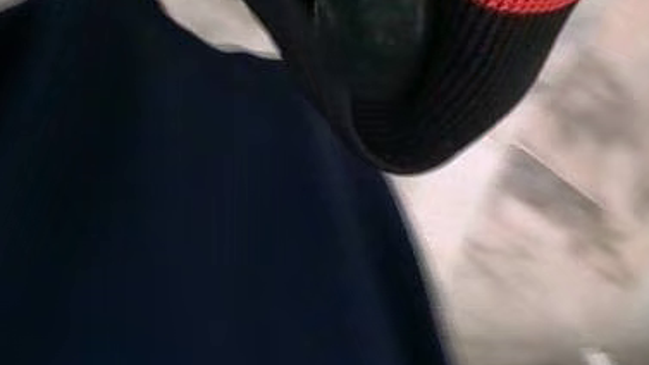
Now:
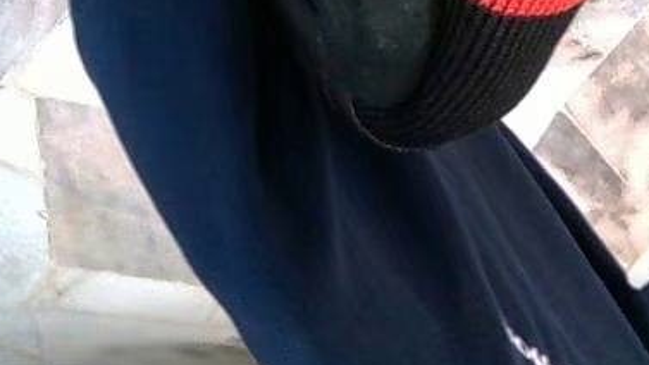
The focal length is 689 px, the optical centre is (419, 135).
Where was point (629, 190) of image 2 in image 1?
[610, 215]
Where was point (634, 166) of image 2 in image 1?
[610, 190]
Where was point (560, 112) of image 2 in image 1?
[515, 147]
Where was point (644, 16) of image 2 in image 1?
[590, 40]
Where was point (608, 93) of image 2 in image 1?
[565, 121]
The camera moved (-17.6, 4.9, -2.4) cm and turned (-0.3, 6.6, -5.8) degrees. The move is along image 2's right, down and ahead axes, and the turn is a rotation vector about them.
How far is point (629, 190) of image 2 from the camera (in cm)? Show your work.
In image 1: (610, 215)
Lens distortion: small
With the camera's turn undone = (610, 215) rotated by (0.3, -6.6, 5.8) degrees = (518, 224)
Disparity in x = 518 - 629 = -111 px
Pixels from centre = 518 - 419 = 99 px
Depth = (focal length * move right - pixels from centre * move ahead) / disparity = (689 * (-17.6) - 99 * (-2.4)) / (-111) = (-12126.4 - (-237.6)) / (-111) = -11888.8 / (-111) = 107.1 cm
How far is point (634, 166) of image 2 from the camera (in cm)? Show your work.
In image 1: (610, 190)
Lens distortion: small
With the camera's turn undone = (610, 190) rotated by (0.3, -6.6, 5.8) degrees = (521, 200)
Disparity in x = 521 - 634 = -113 px
Pixels from centre = 521 - 419 = 102 px
Depth = (focal length * move right - pixels from centre * move ahead) / disparity = (689 * (-17.6) - 102 * (-2.4)) / (-113) = (-12126.4 - (-244.8)) / (-113) = -11881.6 / (-113) = 105.1 cm
